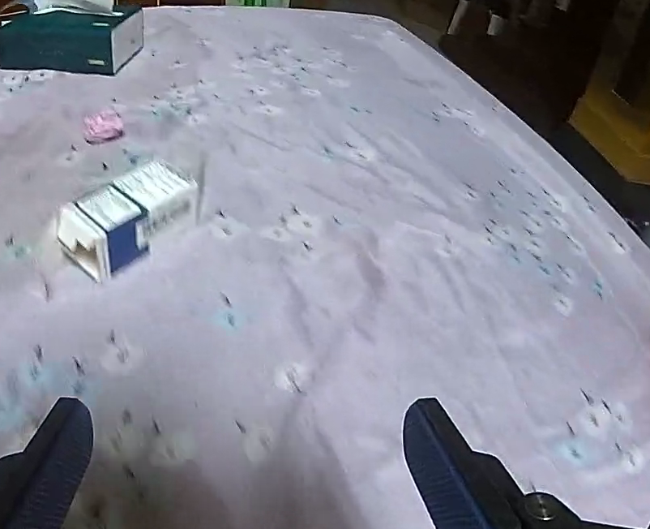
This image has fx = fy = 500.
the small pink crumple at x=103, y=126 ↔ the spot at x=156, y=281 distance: 16.0 centimetres
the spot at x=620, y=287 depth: 34.2 centimetres
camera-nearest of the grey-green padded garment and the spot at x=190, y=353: Grey-green padded garment not visible
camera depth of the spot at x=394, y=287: 29.6 centimetres
